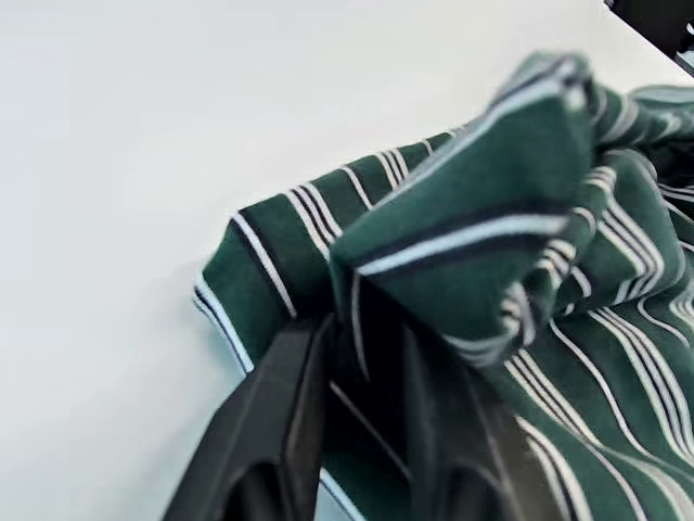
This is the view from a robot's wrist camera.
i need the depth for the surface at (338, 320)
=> 0.08m
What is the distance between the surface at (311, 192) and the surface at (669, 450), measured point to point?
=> 0.14m
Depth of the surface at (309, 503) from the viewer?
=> 0.07m
